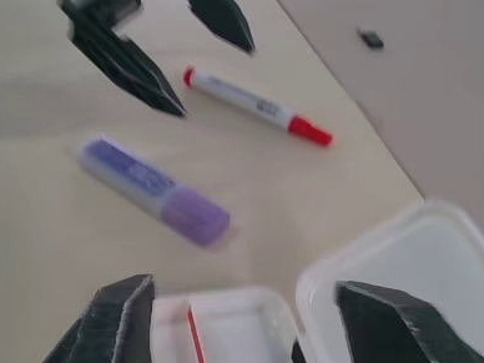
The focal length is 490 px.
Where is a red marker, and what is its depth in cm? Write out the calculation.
Pixel: (283, 117)
Edge pixels: (185, 72), (331, 140)
Size in pixels = sqrt((331 - 185)^2 + (140 - 72)^2) = 161 px
Real size: about 12.6 cm
Distance = focal length * real size / size in pixels = 490 * 12.6 / 161 = 38.3 cm
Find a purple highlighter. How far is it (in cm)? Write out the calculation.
Pixel: (170, 201)
Edge pixels: (141, 206), (162, 174)
Size in pixels = sqrt((162 - 141)^2 + (206 - 174)^2) = 38 px
Real size: about 2.4 cm
Distance = focal length * real size / size in pixels = 490 * 2.4 / 38 = 30.9 cm
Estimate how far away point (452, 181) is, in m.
0.343
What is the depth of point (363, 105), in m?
0.398
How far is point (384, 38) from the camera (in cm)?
47.6
